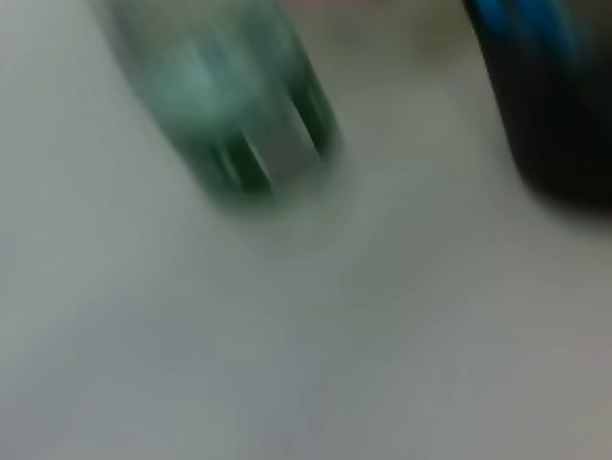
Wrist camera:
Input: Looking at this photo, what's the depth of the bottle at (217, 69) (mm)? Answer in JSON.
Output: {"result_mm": 414}
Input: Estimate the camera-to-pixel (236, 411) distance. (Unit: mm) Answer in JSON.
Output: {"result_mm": 457}
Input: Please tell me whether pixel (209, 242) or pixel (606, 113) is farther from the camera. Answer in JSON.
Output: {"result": "pixel (209, 242)"}
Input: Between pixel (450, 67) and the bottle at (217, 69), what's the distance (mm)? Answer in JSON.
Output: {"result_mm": 135}
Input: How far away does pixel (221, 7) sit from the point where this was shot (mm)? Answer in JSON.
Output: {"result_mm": 403}
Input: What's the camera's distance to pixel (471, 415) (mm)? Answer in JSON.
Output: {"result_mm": 430}
